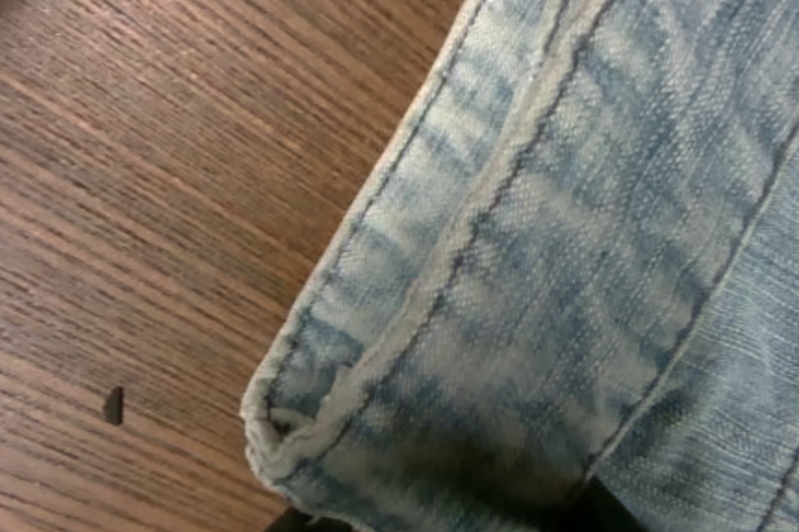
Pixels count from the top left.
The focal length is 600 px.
<question>Left/right offset of the denim located at x=677, y=275 with respect to the end effector in centimeters? Round it.</question>
<answer>Best guess: 4 cm to the right.</answer>
<question>How much distance separates the camera from the denim located at x=677, y=275 in centimeters? Round it.</question>
<answer>About 10 cm from the camera.</answer>
<question>What is the vertical displacement of the denim located at x=677, y=275 from the gripper axis in the tool frame in centimeters? Round it.</question>
<answer>Should be 3 cm up.</answer>
